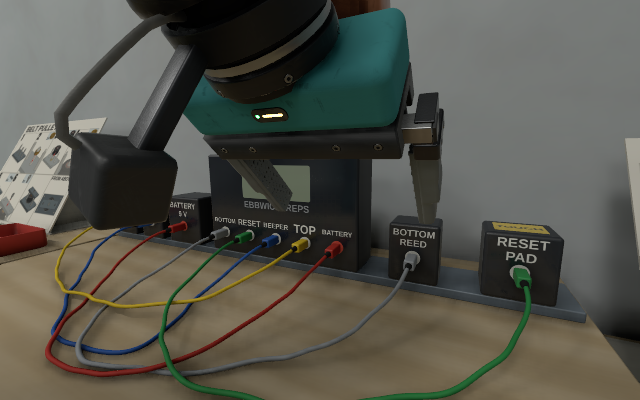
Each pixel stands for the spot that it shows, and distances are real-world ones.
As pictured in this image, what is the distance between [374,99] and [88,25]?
105.7 cm

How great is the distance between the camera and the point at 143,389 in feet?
0.724

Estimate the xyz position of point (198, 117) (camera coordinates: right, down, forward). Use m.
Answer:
(-0.063, -0.043, 0.152)

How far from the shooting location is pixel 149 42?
2.352 feet

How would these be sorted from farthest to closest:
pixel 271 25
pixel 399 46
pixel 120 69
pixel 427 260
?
pixel 120 69 > pixel 427 260 > pixel 399 46 > pixel 271 25

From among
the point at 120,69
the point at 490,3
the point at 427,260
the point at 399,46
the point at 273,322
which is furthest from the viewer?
the point at 120,69

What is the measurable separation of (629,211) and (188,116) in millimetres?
528

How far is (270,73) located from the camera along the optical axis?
10.9cm

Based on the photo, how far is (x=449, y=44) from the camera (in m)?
0.442

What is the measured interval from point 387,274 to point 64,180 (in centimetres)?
77.8

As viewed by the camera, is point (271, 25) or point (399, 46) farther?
point (399, 46)

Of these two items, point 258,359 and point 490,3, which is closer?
point 258,359

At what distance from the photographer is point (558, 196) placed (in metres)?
0.412

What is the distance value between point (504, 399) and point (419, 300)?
0.141 metres

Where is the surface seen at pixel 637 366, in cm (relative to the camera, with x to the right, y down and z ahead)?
(37.1, 19.4, 34.3)

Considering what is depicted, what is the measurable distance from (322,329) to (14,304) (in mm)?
369

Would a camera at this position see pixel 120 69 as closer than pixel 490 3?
No

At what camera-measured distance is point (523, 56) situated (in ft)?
1.331

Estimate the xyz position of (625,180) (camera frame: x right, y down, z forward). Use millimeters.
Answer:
(395, -25, 380)

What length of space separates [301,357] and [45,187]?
82.9 cm

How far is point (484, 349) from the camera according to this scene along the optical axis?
0.854 feet

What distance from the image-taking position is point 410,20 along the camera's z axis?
46.0 centimetres

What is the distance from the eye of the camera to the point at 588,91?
0.382m
